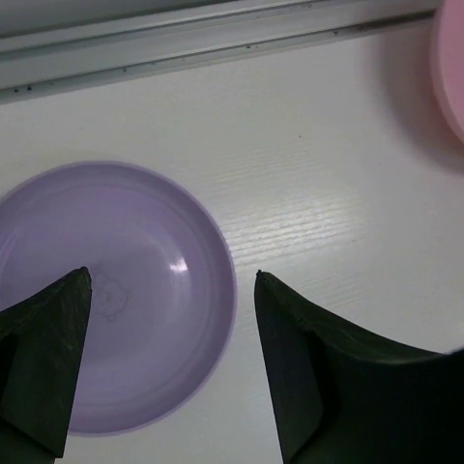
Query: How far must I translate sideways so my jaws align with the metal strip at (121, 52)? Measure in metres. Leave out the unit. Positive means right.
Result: -0.049
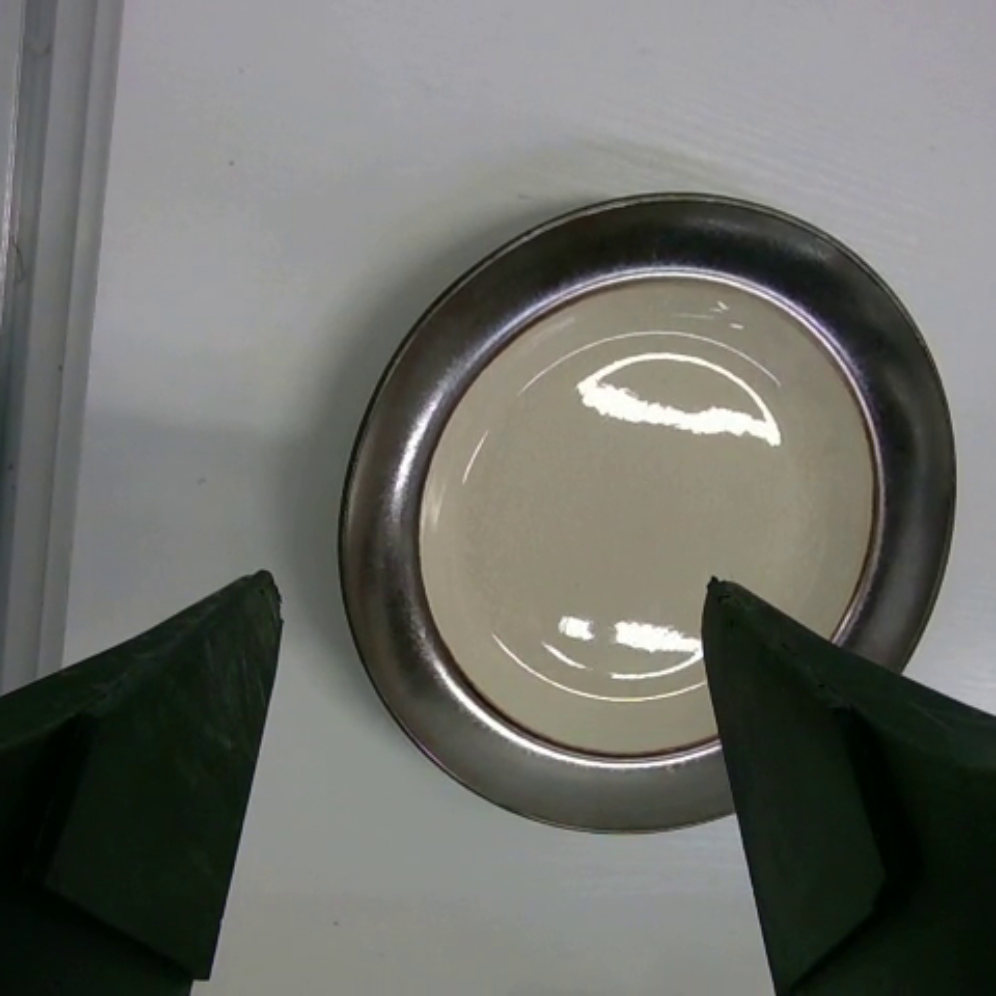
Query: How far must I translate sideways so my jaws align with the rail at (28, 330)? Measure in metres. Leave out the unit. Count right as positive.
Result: -0.168
